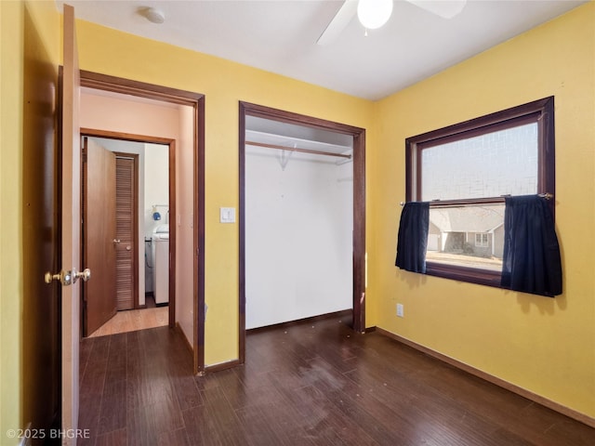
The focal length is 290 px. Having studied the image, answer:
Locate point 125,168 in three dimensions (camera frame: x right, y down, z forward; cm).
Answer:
(-225, -71, 376)

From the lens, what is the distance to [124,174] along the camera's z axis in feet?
12.3

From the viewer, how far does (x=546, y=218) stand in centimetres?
179

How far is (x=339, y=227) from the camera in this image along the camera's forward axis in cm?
367

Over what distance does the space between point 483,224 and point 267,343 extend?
84.7 inches

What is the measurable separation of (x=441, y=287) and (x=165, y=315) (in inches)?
123

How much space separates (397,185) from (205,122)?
6.03 feet

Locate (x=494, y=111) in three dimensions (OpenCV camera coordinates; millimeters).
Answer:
(1424, -804, 2082)

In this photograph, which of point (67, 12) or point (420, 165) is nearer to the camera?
point (67, 12)

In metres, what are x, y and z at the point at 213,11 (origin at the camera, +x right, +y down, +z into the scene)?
(-0.51, -1.28, 1.74)

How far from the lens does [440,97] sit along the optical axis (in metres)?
2.45

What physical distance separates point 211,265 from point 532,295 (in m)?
2.24

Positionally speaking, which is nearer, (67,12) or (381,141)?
(67,12)

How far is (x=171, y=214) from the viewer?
10.5 feet

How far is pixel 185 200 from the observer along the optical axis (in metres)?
2.77

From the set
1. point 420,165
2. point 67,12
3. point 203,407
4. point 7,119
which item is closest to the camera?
point 7,119

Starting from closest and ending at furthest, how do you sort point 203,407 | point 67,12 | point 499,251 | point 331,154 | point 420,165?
point 67,12 → point 203,407 → point 499,251 → point 420,165 → point 331,154

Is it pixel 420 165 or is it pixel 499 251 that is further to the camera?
pixel 420 165

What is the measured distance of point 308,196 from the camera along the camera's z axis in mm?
3434

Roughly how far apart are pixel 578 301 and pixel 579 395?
1.80 ft

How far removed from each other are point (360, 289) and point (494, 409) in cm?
142

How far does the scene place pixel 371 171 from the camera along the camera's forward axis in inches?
120

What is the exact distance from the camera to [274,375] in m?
2.18
